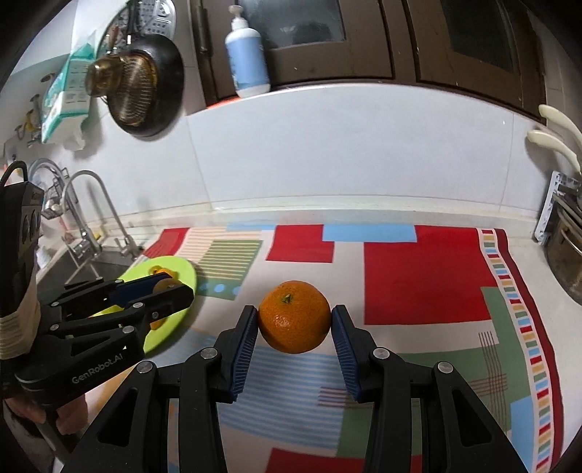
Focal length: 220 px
> The plate near (182, 271) — depth? I need it in inches. Number only.
13.3
> Straight-line distance, the plate near (182, 271) to the lotion bottle near (247, 62)? I need it in inches. Number only.
14.3
> Depth to the lotion bottle near (247, 62), please. I need it in inches. Number only.
10.3
> the surface at (285, 433) or the surface at (432, 212) nearer to camera
surface at (285, 433)
> The surface at (283, 227) is how far from the camera? I need it in inches. Number only.
15.8
> I'd like to know the distance between the surface at (283, 227) and the surface at (273, 440). I need it in inches. Number only.
13.0
